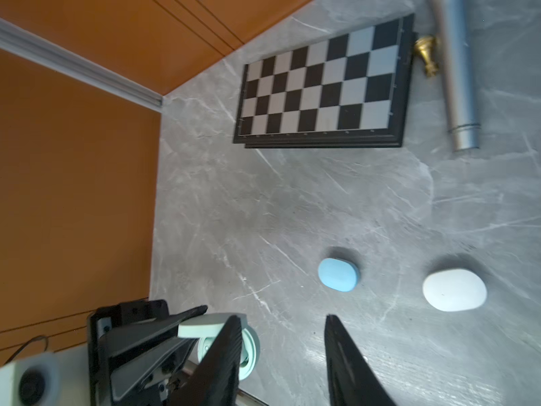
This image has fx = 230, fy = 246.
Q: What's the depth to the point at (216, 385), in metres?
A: 0.065
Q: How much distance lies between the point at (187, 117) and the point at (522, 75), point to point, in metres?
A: 0.689
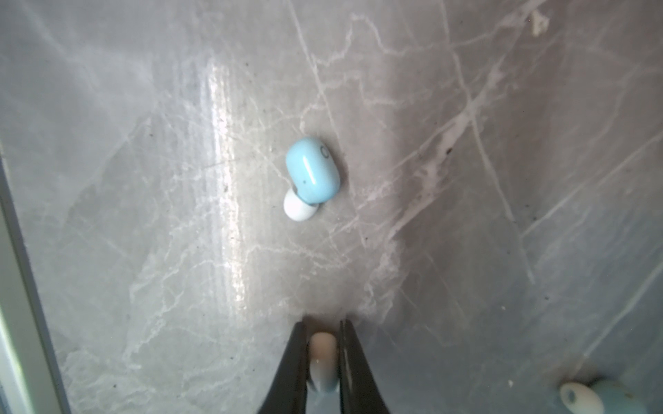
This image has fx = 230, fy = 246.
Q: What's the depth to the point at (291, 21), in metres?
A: 0.079
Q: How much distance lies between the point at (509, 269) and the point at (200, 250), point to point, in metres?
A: 0.126
